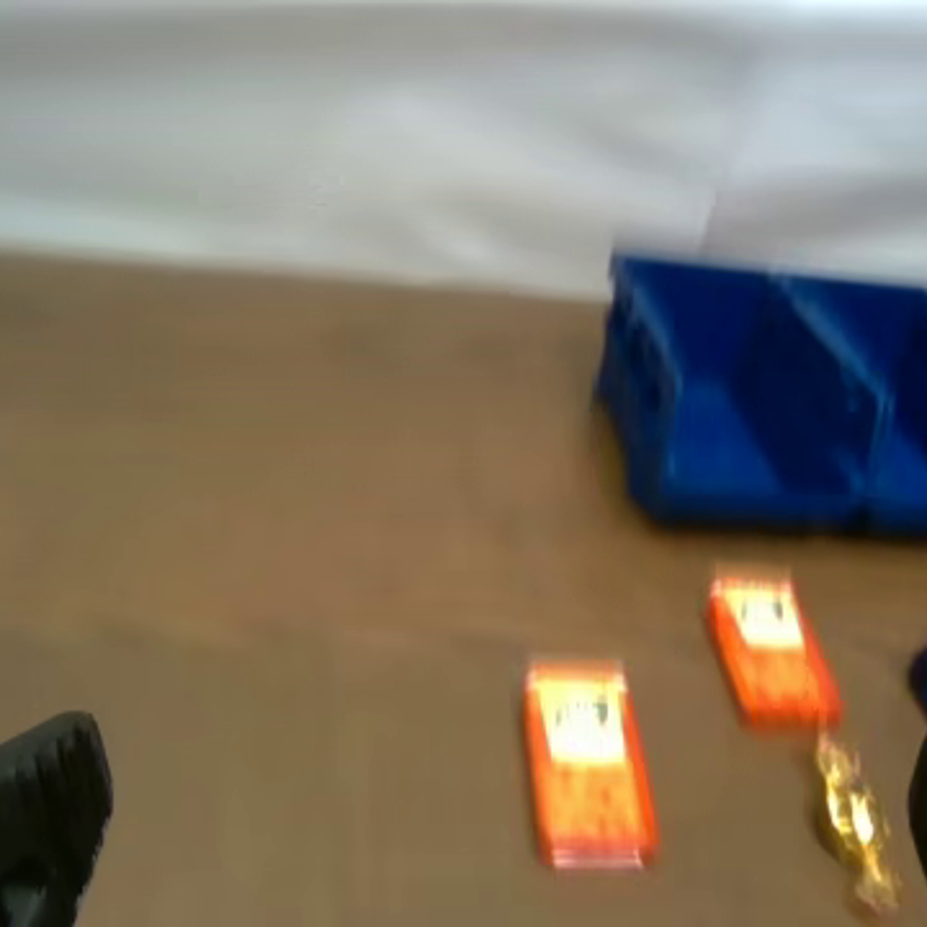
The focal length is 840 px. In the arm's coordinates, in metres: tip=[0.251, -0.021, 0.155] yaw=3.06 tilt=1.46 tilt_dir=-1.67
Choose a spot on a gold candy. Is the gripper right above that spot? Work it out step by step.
Gold candy: pixel (851, 814)
Spot straight below the gripper: below the picture
Error right in the picture ≈ 0.138 m
Error up in the picture ≈ 0.117 m
Picture right, in the arm's axes = (cos(yaw), sin(yaw)) = (cos(3.06), sin(3.06)) = (-0.997, 0.082)
Picture up, in the arm's axes = (-sin(yaw), cos(yaw)) = (-0.082, -0.997)
Move = error right × picture right + error up × picture up = 0.138 × (-0.997, 0.082) + 0.117 × (-0.082, -0.997) = (-0.147, -0.105) m
Goal = tip + move = (0.251, -0.021) + (-0.147, -0.105) = (0.104, -0.126) m
Length of the move = √((-0.147)² + (-0.105)²) = 0.181 m
Lined up (within 0.02 m)? 0.181 ≥ 0.02, so no
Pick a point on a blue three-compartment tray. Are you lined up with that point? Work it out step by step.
Blue three-compartment tray: pixel (827, 402)
Spot straight below the gripper: below the picture
Error right in the picture ≈ 0.160 m
Error up in the picture ≈ 0.305 m
Picture right, in the arm's axes = (cos(yaw), sin(yaw)) = (cos(3.06), sin(3.06)) = (-0.997, 0.082)
Picture up, in the arm's axes = (-sin(yaw), cos(yaw)) = (-0.082, -0.997)
Move = error right × picture right + error up × picture up = 0.160 × (-0.997, 0.082) + 0.305 × (-0.082, -0.997) = (-0.185, -0.291) m
Goal = tip + move = (0.251, -0.021) + (-0.185, -0.291) = (0.066, -0.312) m
Length of the move = √((-0.185)² + (-0.291)²) = 0.345 m
Lined up (within 0.02 m)? 0.345 ≥ 0.02, so no
